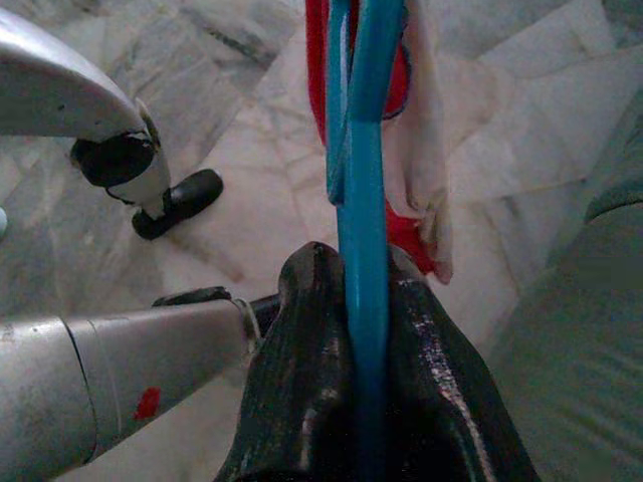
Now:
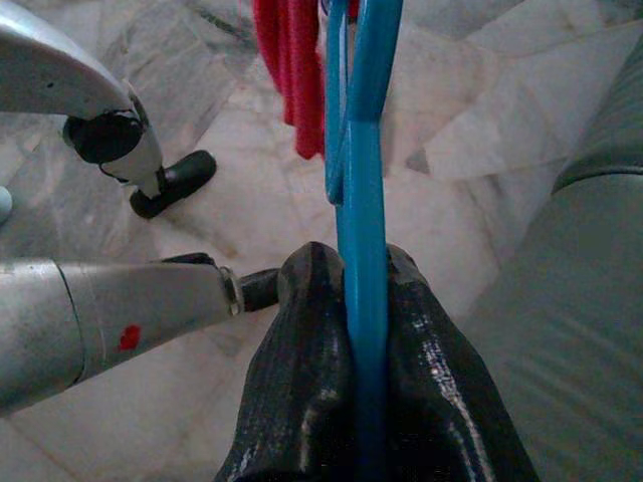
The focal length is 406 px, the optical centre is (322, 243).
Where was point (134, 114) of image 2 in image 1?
[146, 136]
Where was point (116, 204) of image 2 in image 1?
[117, 224]
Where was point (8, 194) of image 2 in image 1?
[3, 213]
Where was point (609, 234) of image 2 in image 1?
out of view
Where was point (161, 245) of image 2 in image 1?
[164, 267]
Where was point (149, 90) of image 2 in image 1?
[153, 107]
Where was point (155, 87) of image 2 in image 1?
[159, 104]
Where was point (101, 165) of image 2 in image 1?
[109, 188]
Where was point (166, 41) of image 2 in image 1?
[172, 58]
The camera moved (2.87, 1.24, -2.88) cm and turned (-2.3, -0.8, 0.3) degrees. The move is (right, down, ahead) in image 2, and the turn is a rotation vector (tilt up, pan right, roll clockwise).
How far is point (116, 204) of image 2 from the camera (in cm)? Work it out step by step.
Match in image 1: (117, 224)
Lens distortion: small
Corrected for the turn = (117, 224) rotated by (2.3, 0.8, -0.3) degrees = (123, 209)
Parallax in x = 123 − 116 = 7 px, too small to triangulate
Estimated depth ≈ 78.7 cm
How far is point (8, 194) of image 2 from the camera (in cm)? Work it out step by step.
Match in image 1: (3, 213)
Lens distortion: small
Corrected for the turn = (3, 213) rotated by (2.3, 0.8, -0.3) degrees = (11, 199)
Parallax in y = 199 − 194 = 5 px, too small to triangulate
Estimated depth ≈ 80.6 cm
